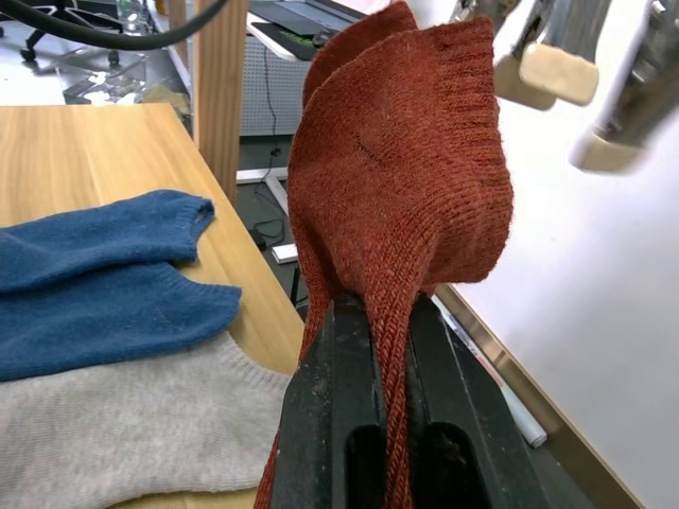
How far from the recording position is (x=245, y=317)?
27.8 cm

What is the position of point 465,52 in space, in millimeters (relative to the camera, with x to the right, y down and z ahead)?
(30, -48, 99)

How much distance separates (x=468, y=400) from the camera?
0.061 meters

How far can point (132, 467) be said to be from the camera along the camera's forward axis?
0.617ft

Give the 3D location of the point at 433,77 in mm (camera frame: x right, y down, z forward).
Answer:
(23, -43, 101)

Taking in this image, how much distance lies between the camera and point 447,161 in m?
0.088

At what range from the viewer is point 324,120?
0.391 ft

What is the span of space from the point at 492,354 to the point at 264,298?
3.177 feet

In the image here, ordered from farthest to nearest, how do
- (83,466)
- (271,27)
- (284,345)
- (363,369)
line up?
(271,27) → (284,345) → (83,466) → (363,369)

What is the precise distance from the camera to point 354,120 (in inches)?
4.45

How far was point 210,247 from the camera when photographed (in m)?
0.326

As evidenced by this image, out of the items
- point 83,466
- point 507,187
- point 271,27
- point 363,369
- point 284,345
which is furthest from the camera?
point 271,27

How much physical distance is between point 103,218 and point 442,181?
1.014 ft

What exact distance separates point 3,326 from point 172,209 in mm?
145

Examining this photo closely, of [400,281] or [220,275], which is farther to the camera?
[220,275]

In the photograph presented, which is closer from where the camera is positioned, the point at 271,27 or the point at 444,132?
the point at 444,132

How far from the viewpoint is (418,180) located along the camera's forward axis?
88 millimetres

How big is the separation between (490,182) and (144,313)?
23.4 cm

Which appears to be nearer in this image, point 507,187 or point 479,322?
point 507,187

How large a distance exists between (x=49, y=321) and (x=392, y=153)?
0.230 meters

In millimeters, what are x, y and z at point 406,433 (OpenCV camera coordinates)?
(10, 28, 63)

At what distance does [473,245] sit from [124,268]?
10.22 inches

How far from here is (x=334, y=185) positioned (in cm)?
11.2
